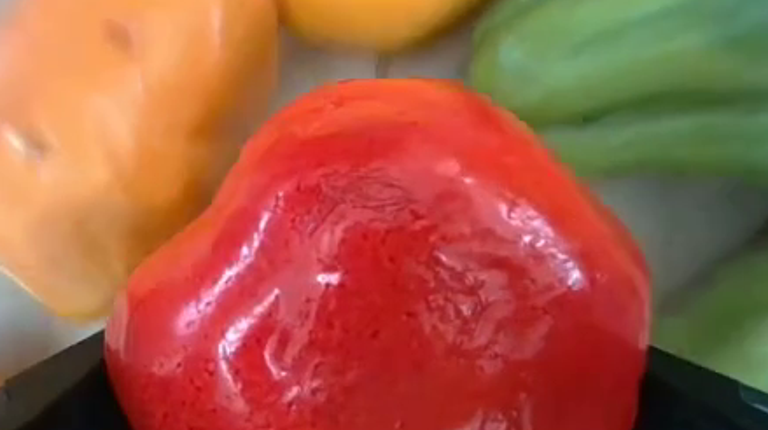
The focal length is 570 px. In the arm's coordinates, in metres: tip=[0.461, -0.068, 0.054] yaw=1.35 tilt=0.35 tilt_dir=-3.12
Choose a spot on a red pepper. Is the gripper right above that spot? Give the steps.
Red pepper: at (384, 310)
Spot straight below the gripper: (353, 344)
Error right in the image ≈ 0.003 m
Error up in the image ≈ 0.012 m
Image right, in the arm's axes = (cos(yaw), sin(yaw)) = (cos(1.35), sin(1.35)) = (0.219, 0.976)
Image up, in the arm's axes = (-sin(yaw), cos(yaw)) = (-0.976, 0.219)
Move = error right × image right + error up × image up = 0.003 × (0.219, 0.976) + 0.012 × (-0.976, 0.219) = (-0.011, 0.006) m
Goal = tip + move = (0.461, -0.068) + (-0.011, 0.006) = (0.450, -0.062) m
Distance to move = √((-0.011)² + 0.006²) = 0.013 m
Lined up (within 0.02 m)? 0.013 < 0.02, so yes
